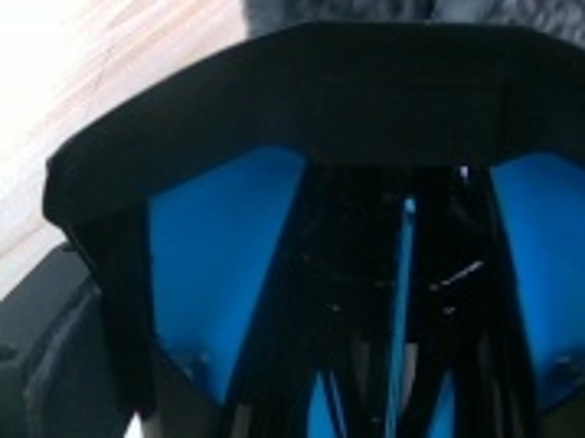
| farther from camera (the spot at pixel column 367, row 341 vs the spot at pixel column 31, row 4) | The spot at pixel column 31, row 4 |
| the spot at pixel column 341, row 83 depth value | 6.4 cm |
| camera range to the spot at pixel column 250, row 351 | 8.4 cm |
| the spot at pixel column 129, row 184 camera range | 7.8 cm |
